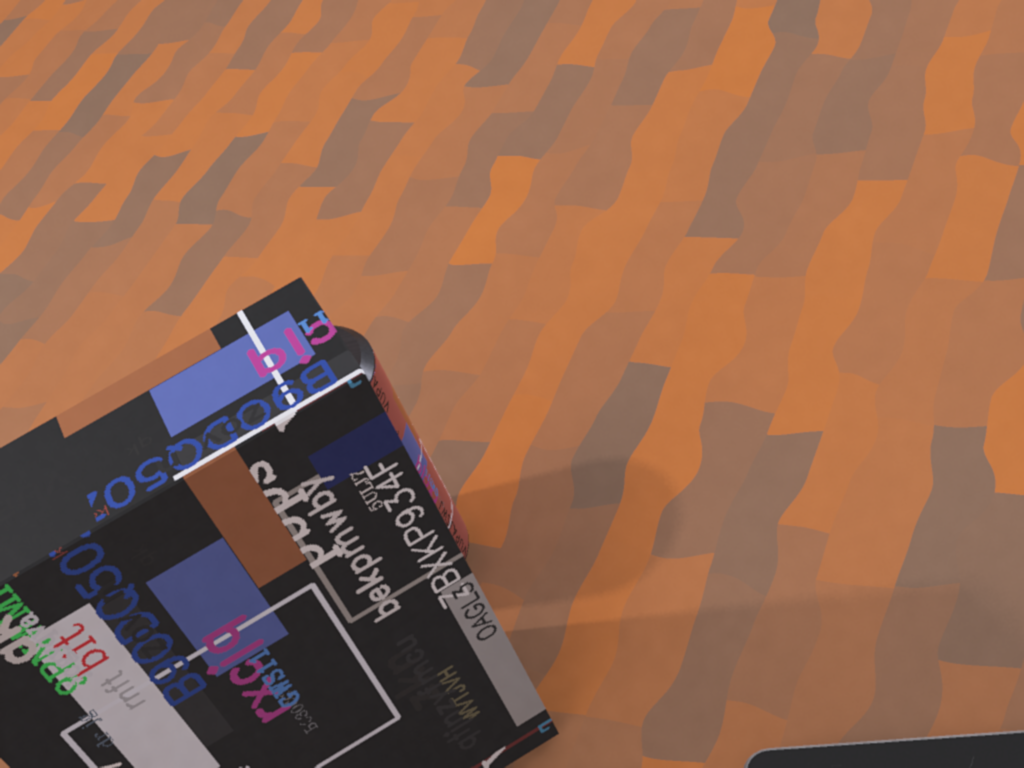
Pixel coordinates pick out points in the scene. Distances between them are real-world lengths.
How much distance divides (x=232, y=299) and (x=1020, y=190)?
0.422 metres

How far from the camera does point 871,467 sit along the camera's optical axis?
70.1 centimetres

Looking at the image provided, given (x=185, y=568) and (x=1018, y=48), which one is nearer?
(x=185, y=568)

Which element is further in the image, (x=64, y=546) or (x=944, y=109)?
(x=944, y=109)

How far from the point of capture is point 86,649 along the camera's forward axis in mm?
533

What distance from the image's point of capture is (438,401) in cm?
81.7

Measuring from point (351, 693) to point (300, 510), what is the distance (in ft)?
0.294

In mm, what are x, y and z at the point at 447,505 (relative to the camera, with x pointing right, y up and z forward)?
(-28, -52, 719)

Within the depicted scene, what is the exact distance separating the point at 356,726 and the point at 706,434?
0.223 metres

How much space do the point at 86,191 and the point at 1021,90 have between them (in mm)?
571

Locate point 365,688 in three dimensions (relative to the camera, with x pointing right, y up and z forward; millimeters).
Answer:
(-52, -109, 597)

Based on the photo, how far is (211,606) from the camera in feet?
1.791

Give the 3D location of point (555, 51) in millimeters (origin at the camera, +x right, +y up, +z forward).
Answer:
(26, 199, 1002)

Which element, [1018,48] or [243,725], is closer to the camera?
[243,725]

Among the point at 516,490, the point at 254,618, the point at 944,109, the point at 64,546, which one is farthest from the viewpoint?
the point at 944,109

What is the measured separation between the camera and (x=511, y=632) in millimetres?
701

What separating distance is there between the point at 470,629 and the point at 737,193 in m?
0.338

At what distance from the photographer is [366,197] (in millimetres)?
958

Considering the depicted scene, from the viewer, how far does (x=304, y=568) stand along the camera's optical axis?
0.554 metres

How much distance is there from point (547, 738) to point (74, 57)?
735 millimetres

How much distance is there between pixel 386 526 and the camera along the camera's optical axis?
0.559m

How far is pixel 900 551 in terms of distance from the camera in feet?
2.186

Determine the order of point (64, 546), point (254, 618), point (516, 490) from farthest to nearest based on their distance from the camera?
point (516, 490), point (254, 618), point (64, 546)
